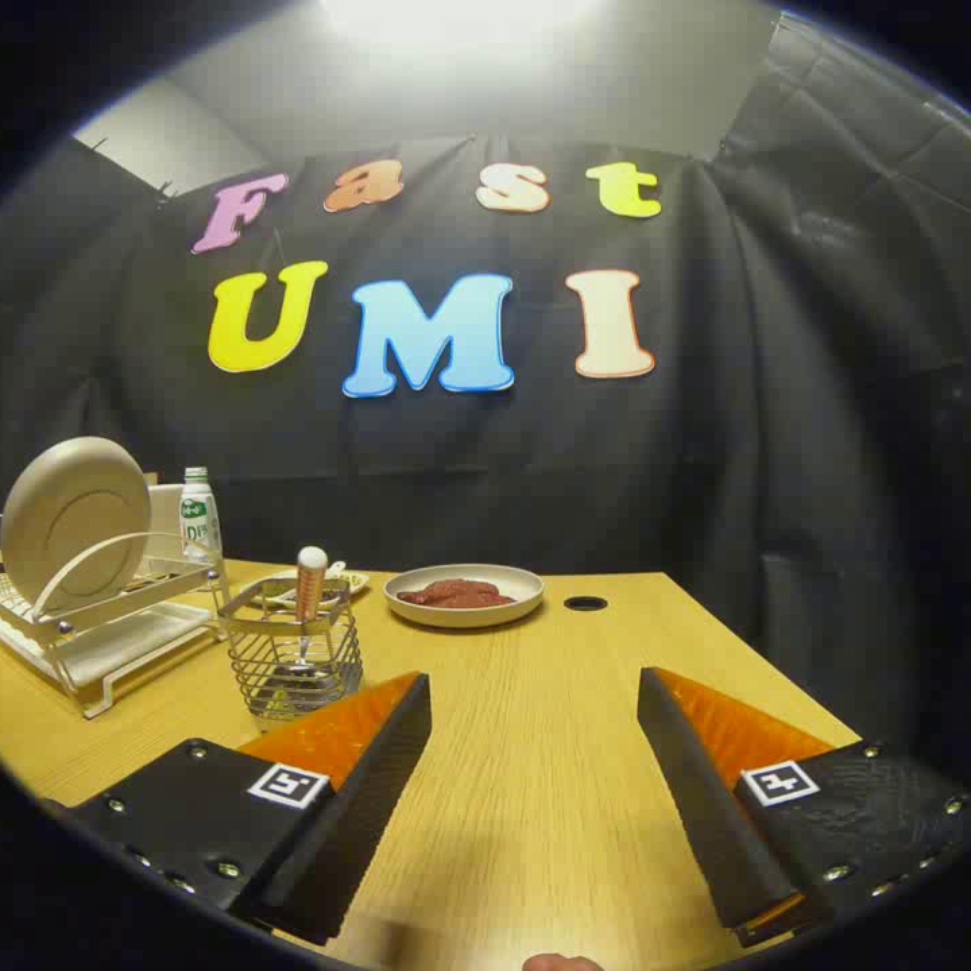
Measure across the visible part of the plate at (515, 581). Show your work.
Actual size ≈ 19.3 cm
Edge pixels: (386, 596), (541, 596)
Size in pixels = 541 - 386 = 155 px
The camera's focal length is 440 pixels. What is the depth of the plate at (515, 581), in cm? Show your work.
Distance = focal length * actual size / size in pixels = 440 * 19.3 / 155 = 54.8 cm
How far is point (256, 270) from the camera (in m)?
0.76
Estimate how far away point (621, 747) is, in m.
0.23
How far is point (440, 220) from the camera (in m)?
0.81
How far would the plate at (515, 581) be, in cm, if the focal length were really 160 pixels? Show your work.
Distance = focal length * actual size / size in pixels = 160 * 19.3 / 155 = 19.9 cm
